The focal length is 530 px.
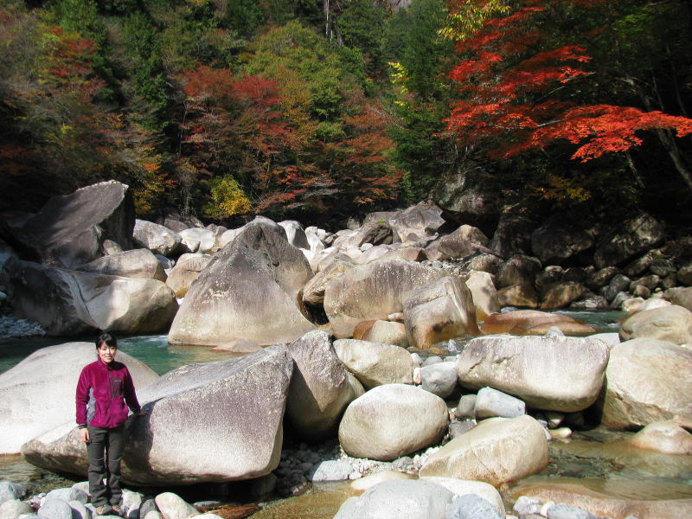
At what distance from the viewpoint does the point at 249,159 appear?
89.6 feet

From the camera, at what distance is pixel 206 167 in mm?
27359

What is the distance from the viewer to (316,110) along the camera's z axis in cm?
2961

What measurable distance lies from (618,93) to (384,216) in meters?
17.6

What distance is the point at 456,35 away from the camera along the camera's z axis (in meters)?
14.4

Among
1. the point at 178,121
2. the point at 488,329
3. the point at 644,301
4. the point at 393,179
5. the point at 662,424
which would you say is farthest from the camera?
the point at 393,179

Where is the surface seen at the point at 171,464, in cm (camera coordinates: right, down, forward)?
(-123, 144, 370)

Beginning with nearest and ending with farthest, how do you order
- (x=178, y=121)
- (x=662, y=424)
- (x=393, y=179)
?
(x=662, y=424), (x=178, y=121), (x=393, y=179)

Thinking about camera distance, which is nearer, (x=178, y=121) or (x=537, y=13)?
(x=537, y=13)

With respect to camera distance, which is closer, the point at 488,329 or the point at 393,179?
the point at 488,329

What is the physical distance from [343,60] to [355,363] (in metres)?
34.7

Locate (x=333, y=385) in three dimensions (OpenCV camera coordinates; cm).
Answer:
(-11, 113, 474)

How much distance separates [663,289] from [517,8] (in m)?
7.50

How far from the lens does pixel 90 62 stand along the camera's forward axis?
23562mm

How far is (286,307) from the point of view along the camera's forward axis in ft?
31.3

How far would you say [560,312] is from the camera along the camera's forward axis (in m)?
11.7

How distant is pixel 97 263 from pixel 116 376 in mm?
8987

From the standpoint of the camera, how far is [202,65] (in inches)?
1085

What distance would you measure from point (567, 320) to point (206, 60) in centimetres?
2684

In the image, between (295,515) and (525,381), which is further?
(525,381)

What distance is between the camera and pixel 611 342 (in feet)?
22.0

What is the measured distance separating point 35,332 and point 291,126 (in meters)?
20.2

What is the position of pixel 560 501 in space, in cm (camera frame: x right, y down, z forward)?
(147, 166, 362)
